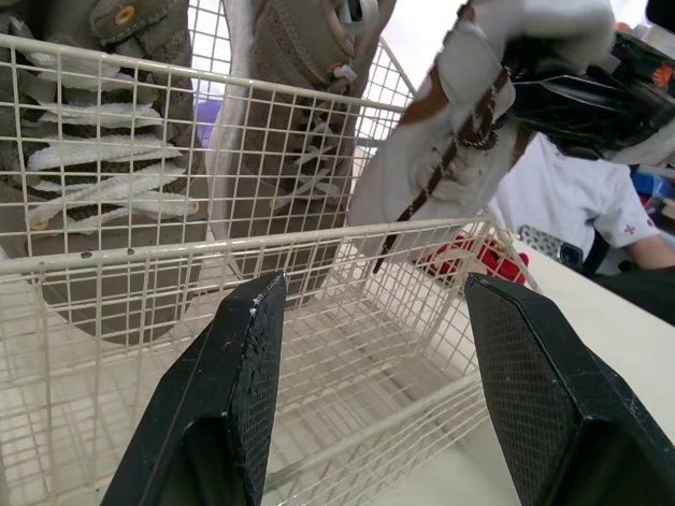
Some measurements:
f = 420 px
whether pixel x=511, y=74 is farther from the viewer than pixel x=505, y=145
No
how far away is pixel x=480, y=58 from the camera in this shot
17.4 cm
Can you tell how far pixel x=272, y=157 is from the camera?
24.6 cm
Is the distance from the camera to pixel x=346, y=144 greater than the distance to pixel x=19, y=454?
Yes
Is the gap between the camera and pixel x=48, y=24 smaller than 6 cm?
No
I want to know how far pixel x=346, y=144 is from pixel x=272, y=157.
4.9 cm
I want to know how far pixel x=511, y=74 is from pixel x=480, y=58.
1.7 cm
